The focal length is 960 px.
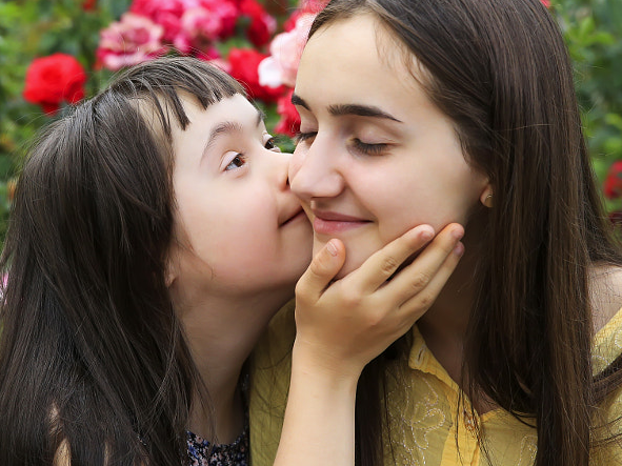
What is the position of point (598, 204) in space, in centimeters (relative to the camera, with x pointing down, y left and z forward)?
(-4, -43, 145)

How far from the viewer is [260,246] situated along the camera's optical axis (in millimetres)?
1511

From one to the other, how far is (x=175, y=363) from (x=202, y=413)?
166 mm

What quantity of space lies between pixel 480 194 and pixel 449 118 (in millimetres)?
126

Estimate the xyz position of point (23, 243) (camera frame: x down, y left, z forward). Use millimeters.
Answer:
(18, 484, 1607)

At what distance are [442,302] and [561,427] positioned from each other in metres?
0.27

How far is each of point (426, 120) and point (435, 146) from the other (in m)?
0.04

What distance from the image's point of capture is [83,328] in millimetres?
1565

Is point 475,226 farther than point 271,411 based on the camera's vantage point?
No

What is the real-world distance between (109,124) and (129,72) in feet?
0.50

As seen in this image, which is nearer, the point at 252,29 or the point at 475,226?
the point at 475,226

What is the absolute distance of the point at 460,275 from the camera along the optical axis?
1.42m

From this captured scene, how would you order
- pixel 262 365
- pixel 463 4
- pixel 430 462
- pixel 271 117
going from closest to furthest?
pixel 463 4 → pixel 430 462 → pixel 262 365 → pixel 271 117

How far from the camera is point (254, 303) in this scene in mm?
1597

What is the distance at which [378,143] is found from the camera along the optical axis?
125 cm

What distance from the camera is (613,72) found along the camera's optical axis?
3136mm

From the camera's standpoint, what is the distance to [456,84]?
1.23 metres

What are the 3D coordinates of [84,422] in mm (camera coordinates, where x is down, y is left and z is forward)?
(291, 349, 1483)

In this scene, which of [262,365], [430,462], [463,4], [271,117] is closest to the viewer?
[463,4]

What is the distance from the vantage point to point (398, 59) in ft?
4.02

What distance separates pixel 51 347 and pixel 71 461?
8.2 inches

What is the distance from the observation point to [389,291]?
1269 millimetres

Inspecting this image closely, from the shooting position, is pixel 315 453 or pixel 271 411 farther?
pixel 271 411
